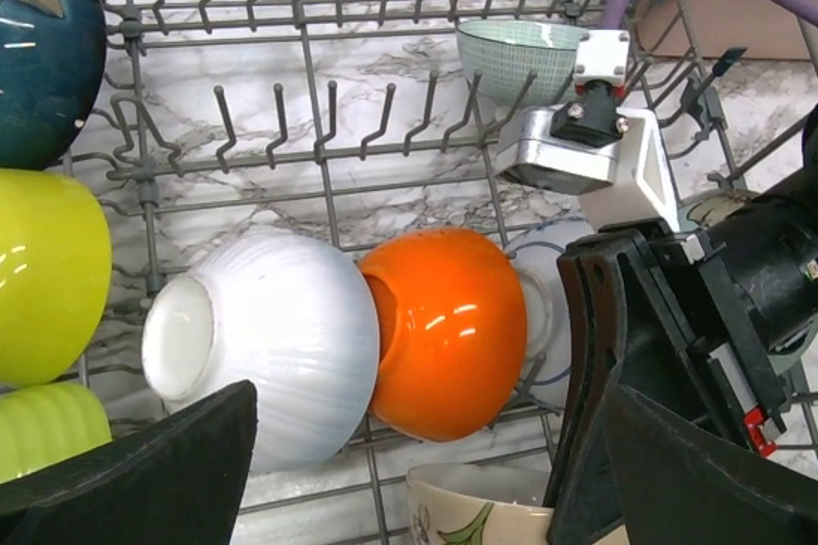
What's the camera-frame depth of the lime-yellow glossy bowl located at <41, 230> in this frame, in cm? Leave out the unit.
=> 26.0
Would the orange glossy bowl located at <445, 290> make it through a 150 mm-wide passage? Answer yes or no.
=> Yes.
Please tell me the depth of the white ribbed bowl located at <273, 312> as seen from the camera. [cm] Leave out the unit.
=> 24.5
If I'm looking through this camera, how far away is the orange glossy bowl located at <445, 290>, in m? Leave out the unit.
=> 0.277
